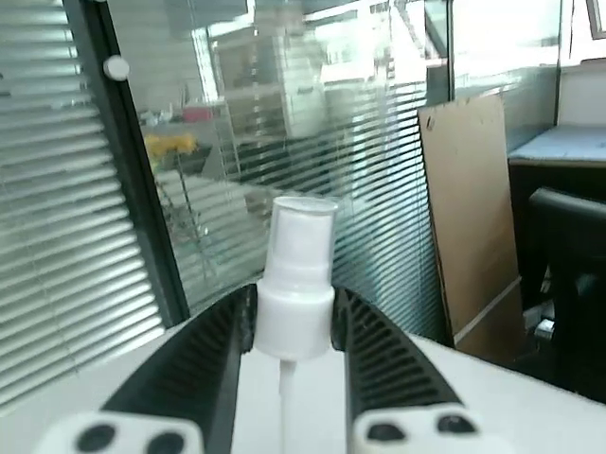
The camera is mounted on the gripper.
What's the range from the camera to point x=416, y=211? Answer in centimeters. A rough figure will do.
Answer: Somewhere near 125 cm.
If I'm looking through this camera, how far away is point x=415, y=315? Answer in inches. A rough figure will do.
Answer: Around 52 in.
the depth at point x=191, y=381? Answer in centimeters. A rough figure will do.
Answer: It's about 9 cm away.
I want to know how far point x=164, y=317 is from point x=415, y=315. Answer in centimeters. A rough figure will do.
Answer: I'd say 83 cm.
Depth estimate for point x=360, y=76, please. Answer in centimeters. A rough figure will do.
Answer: Somewhere near 102 cm.
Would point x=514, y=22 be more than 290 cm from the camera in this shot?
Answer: no
